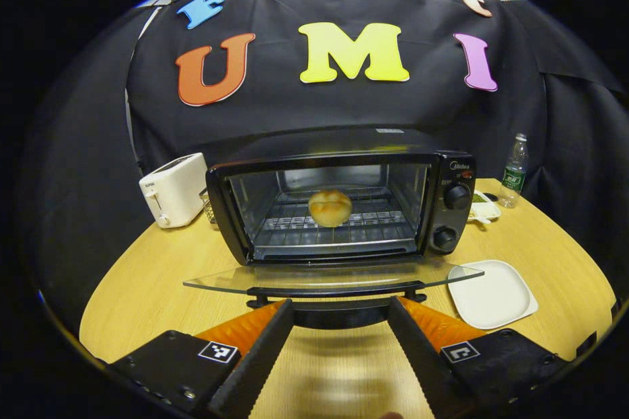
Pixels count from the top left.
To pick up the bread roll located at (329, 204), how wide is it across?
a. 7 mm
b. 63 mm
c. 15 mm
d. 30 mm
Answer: b. 63 mm
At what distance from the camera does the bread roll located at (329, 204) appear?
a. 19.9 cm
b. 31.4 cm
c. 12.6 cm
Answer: b. 31.4 cm
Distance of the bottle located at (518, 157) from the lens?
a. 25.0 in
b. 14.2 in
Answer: b. 14.2 in
